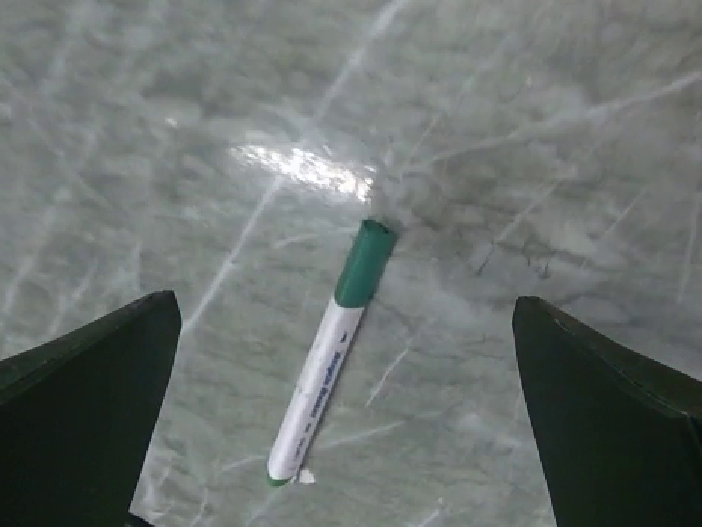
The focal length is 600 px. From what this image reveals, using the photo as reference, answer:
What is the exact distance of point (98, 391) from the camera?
11.0cm

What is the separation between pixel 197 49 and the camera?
214mm

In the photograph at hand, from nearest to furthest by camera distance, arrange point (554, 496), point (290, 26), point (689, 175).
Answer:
point (554, 496) → point (689, 175) → point (290, 26)

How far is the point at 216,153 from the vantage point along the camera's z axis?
0.22m

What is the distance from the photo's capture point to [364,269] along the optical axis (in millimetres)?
208

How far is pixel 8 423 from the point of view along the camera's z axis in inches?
3.27

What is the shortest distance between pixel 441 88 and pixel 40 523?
0.505ft

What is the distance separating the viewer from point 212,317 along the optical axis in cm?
24.9

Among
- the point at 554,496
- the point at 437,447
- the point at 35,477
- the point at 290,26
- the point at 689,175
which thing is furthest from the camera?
the point at 437,447

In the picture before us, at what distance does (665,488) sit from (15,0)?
27.5 centimetres

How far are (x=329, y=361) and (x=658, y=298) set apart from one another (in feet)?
0.37

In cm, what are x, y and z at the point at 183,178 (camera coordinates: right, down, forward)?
(-6.6, -3.3, 23.3)

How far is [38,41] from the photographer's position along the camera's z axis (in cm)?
23.9

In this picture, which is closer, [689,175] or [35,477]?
[35,477]

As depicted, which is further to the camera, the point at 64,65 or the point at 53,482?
the point at 64,65

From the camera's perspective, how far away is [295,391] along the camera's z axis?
0.802 ft

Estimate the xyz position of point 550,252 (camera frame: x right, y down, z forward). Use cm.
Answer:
(6.4, -0.3, 19.0)

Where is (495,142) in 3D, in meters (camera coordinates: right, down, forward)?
(0.046, -0.038, 0.185)

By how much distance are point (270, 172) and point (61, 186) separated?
105mm

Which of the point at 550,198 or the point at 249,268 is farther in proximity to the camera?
the point at 249,268

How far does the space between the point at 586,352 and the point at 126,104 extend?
0.20 metres

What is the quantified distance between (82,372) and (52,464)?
0.051 ft

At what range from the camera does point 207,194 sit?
0.23m
